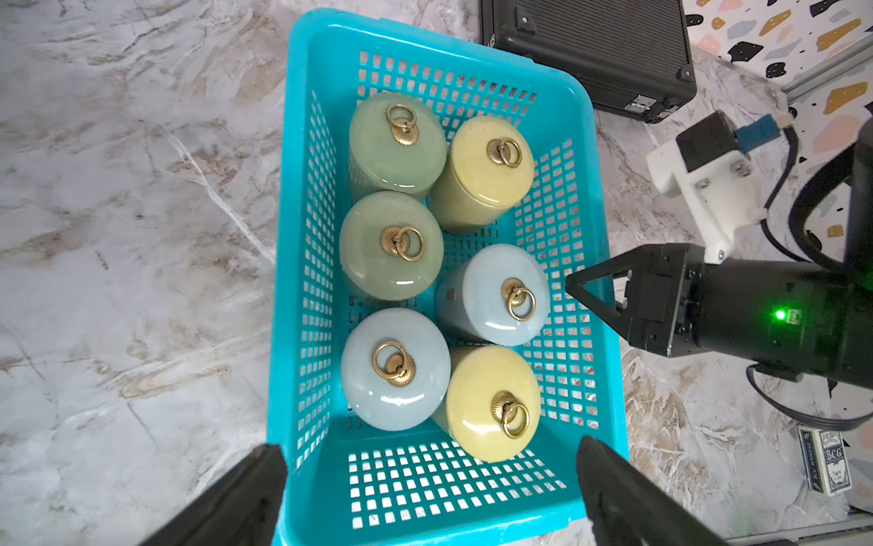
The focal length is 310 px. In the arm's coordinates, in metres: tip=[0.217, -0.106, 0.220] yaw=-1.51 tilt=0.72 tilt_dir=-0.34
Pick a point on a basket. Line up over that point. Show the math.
Basket: pixel (284, 235)
Where the gripper would land: (378, 398)
Offset right in the image ≈ -0.061 m
Offset up in the image ≈ 0.094 m
Image right, in the arm's axes = (cos(yaw), sin(yaw)) = (cos(-1.51), sin(-1.51)) = (0.061, -0.998)
Image up, in the arm's axes = (-sin(yaw), cos(yaw)) = (0.998, 0.061)
Move = offset right × image right + offset up × image up = -0.061 × (0.061, -0.998) + 0.094 × (0.998, 0.061) = (0.090, 0.067) m
Target = tip + move = (0.217, -0.106) + (0.090, 0.067) = (0.307, -0.039) m
Distance to move = √(0.090² + 0.067²) = 0.112 m
Lined up to begin with (within 0.02 m)? 0.112 ≥ 0.02, so no
